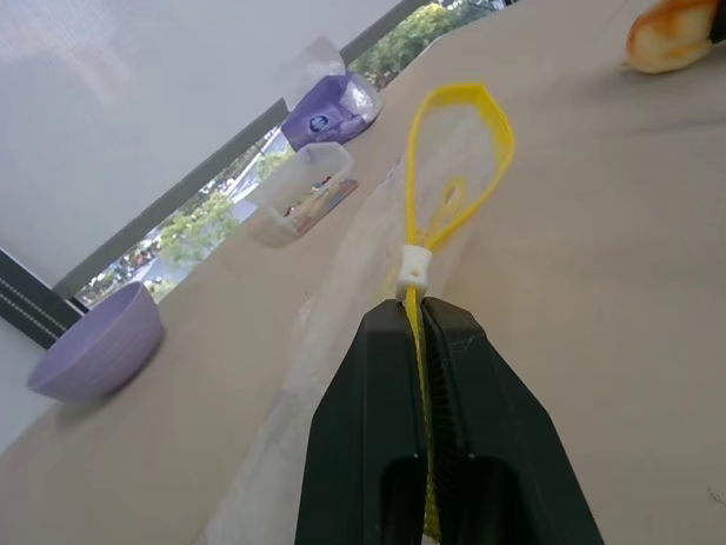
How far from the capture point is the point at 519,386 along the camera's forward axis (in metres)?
0.068

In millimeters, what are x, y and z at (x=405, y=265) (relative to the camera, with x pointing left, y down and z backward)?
(-9, -2, -99)

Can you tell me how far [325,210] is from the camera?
19.28 inches

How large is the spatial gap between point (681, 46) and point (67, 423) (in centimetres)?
59.9

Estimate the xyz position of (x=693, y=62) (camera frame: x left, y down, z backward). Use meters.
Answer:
(-0.199, -0.126, -0.275)

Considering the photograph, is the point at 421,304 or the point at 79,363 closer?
the point at 421,304

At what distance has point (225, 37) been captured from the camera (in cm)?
75.6

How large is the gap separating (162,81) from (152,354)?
1.566 ft

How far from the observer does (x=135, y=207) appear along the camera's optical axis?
75.3 centimetres

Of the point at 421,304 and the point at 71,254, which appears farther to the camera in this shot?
the point at 71,254

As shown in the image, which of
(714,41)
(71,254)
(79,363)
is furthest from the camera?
(71,254)

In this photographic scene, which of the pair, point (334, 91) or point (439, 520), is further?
point (334, 91)

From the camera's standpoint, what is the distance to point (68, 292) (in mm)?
731

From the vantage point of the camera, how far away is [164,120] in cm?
74.4

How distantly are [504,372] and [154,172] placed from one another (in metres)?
0.792

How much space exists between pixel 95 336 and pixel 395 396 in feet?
1.663

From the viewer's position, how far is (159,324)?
0.448m

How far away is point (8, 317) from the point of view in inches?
26.23

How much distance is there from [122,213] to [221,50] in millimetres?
310

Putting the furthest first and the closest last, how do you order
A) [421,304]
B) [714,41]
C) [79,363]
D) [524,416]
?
[79,363] → [714,41] → [421,304] → [524,416]

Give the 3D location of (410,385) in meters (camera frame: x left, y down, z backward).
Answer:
(-0.007, 0.017, -0.068)

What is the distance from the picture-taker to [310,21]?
805 mm

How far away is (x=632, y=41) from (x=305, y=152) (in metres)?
0.325
